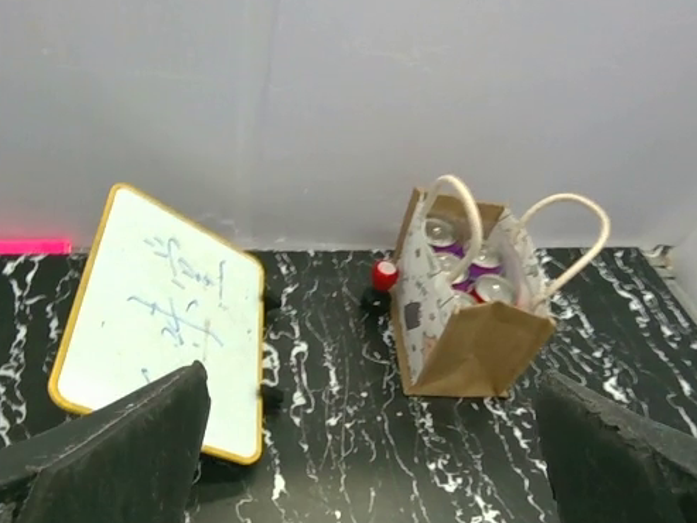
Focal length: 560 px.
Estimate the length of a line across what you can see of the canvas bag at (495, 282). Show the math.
Actual size ~ 25.1 cm
Opposite edges: (479, 396), (507, 206)
Apparent size = sqrt((507 - 479)**2 + (396 - 206)**2) = 192 px
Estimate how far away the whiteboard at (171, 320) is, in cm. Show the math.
Actual size ~ 20.5 cm
Opposite edges: (78, 291), (260, 349)
Apparent size = sqrt((260 - 78)**2 + (349 - 291)**2) = 191 px
Depth = focal length * actual size / apparent size = 560 * 20.5 / 191 = 60.1 cm
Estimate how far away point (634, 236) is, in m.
1.005
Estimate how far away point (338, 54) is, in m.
0.643
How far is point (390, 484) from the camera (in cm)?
60.6
